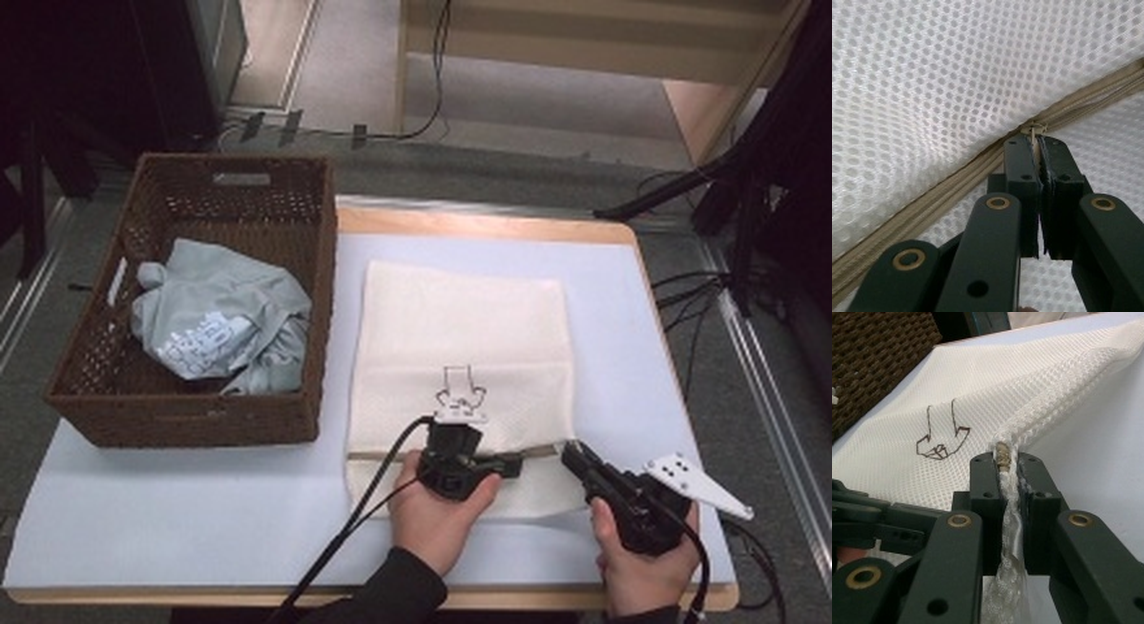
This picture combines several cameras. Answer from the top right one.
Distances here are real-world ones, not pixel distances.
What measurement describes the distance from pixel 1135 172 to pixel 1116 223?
0.078 m

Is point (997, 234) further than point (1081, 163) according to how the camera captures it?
No

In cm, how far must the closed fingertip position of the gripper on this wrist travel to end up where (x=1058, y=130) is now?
2.4

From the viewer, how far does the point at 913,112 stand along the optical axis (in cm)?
10.6

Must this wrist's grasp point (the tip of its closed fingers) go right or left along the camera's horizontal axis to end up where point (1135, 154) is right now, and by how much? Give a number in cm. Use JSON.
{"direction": "right", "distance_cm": 5.1}

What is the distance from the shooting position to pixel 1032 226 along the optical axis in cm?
7.9

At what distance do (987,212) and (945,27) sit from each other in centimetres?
10.0

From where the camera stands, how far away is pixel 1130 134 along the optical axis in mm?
124

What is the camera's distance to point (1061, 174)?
7.8 centimetres

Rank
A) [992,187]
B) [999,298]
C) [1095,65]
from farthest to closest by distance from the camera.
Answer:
1. [1095,65]
2. [992,187]
3. [999,298]

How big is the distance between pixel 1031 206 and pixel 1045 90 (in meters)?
0.059

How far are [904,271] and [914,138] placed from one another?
55 millimetres

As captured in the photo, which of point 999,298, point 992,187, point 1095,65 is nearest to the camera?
point 999,298

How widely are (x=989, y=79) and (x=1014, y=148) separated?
4.7cm

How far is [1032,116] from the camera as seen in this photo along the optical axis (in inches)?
4.41

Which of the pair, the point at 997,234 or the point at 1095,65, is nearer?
the point at 997,234

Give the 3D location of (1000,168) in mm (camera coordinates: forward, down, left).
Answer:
(108, 5, -5)

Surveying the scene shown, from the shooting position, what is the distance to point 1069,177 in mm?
76

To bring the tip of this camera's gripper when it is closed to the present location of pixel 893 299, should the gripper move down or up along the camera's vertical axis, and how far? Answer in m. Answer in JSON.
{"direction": "down", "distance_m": 0.018}

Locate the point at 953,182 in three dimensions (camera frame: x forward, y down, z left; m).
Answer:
(0.100, 0.009, 0.012)

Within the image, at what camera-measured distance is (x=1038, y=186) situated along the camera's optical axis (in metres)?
0.079

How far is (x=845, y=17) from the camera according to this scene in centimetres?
11.3

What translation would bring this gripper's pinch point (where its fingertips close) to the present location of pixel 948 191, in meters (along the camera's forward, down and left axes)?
(-0.013, 0.006, 0.031)

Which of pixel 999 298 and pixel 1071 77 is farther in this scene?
pixel 1071 77

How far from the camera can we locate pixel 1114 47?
0.107m

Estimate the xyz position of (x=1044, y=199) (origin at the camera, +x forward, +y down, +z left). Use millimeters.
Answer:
(84, 13, -17)

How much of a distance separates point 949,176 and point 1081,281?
0.181 feet
